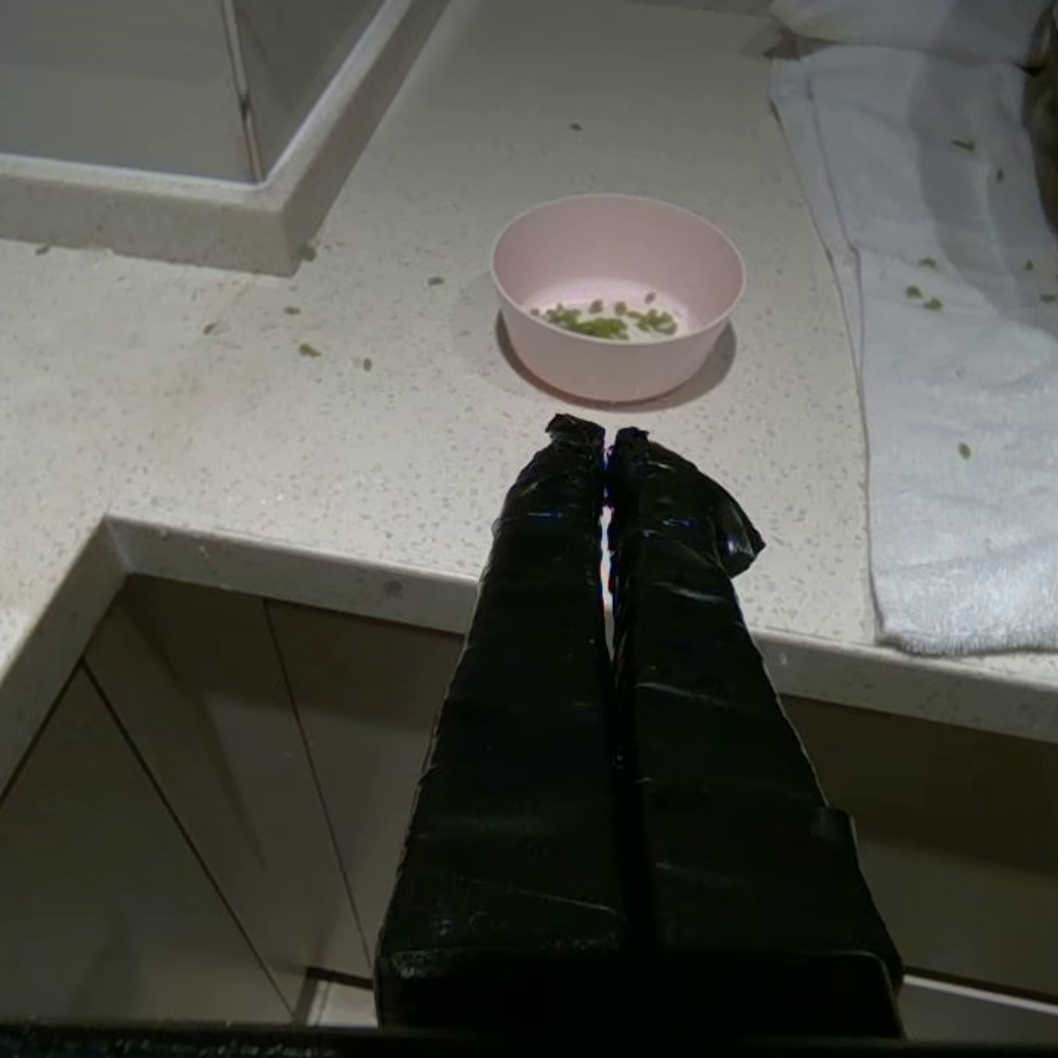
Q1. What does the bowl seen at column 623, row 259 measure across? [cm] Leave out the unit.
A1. 11.6

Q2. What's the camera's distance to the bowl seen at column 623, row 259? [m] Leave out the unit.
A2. 0.497

